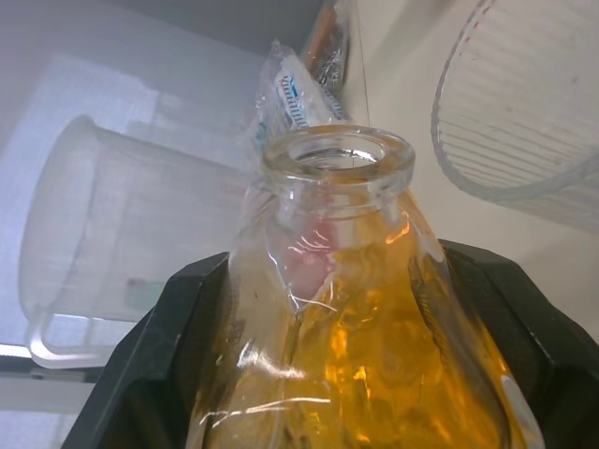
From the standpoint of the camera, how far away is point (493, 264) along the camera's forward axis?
76 mm

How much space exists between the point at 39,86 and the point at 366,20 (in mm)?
573

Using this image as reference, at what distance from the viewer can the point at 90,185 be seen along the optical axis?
28.4 centimetres

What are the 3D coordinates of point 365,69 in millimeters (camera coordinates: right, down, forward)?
(72, -166, 398)

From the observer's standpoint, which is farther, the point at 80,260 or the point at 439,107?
the point at 80,260

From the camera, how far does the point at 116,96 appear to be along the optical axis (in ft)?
2.487

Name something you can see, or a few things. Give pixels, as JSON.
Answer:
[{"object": "square bottle", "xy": [346, 355]}]

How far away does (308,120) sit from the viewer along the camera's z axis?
0.389m

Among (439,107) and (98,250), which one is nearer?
(439,107)

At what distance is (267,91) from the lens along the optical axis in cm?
44.9

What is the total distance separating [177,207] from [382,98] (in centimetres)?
20.9

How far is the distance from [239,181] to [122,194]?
0.102m

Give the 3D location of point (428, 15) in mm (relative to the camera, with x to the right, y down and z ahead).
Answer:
(107, -171, 300)

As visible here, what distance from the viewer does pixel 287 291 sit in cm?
7.4

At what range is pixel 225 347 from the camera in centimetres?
6.9

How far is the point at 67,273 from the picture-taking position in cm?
27.1

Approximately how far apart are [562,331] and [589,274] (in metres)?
0.104

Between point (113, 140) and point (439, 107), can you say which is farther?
point (113, 140)
